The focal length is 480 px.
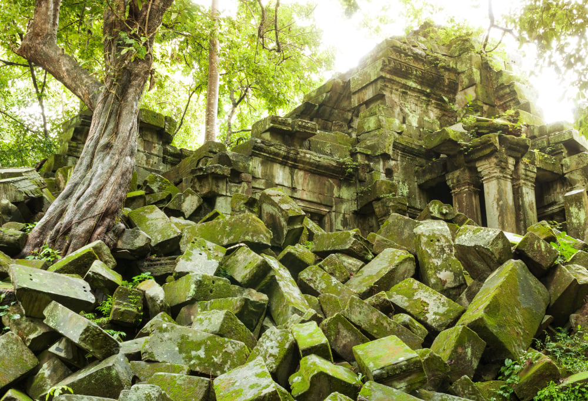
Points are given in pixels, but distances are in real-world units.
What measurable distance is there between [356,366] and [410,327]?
0.81 m

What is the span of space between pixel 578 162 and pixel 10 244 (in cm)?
977

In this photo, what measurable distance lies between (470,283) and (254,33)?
24.8 ft

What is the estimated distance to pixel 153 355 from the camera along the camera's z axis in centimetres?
313

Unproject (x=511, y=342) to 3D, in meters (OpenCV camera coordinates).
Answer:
(1.63, 1.07, 3.59)

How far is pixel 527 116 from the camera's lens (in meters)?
10.5

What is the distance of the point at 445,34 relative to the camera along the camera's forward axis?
11.3m

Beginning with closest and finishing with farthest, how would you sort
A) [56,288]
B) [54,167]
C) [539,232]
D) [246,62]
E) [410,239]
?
[56,288], [539,232], [410,239], [54,167], [246,62]

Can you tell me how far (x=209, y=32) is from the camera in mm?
10312

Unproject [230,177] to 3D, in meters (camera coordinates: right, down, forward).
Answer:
(-1.00, -0.35, 7.51)

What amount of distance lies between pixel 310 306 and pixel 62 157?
5.51m

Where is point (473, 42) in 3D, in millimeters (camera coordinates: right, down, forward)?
(4320, -3797, 11516)

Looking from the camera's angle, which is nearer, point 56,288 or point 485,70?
point 56,288

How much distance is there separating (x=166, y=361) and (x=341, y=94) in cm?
901

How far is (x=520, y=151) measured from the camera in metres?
8.99

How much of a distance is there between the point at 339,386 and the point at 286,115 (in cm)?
966

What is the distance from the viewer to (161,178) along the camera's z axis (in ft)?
23.7

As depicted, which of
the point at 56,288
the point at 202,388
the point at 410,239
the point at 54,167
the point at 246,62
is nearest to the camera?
the point at 202,388

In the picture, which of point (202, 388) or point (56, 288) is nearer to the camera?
point (202, 388)

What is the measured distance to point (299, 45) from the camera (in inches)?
549

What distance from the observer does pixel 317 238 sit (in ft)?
19.2

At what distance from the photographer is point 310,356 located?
10.0ft

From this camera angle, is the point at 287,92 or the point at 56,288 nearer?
the point at 56,288
